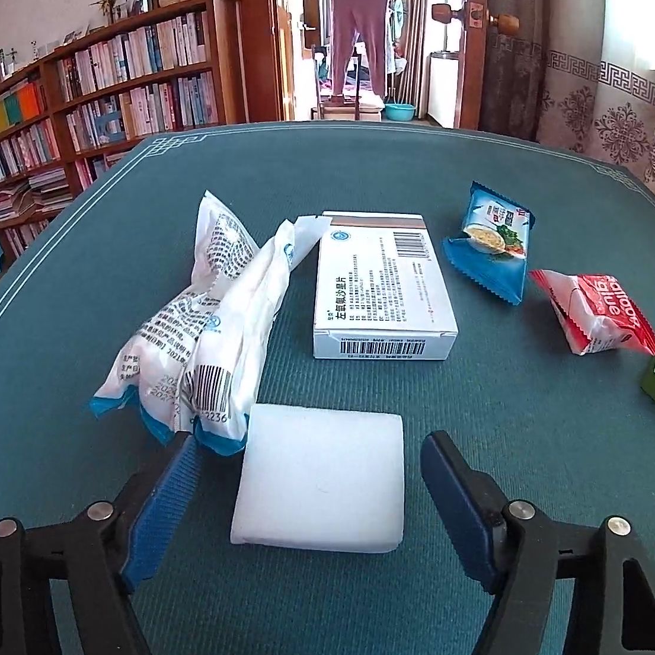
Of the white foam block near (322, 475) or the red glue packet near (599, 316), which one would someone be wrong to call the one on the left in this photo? The red glue packet.
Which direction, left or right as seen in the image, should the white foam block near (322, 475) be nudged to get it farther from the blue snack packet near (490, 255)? Left.
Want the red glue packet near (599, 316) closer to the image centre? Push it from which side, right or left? Right.
